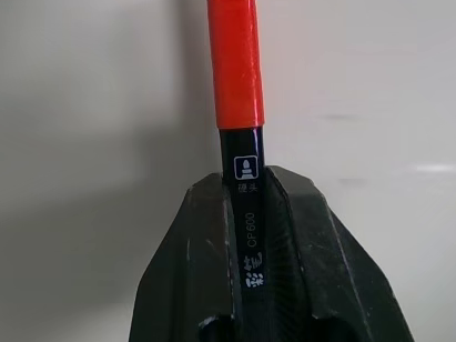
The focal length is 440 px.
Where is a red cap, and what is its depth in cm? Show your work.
Position in the image: (236, 43)
Edge pixels: (211, 48), (259, 44)
Apparent span = sqrt((259 - 211)^2 + (48 - 44)^2) = 48 px
True span: about 1.0 cm
Depth = focal length * true span / apparent span = 440 * 1.0 / 48 = 9.2 cm
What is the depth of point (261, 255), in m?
0.10
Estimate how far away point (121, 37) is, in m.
0.11
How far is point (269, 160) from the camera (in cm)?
11.2
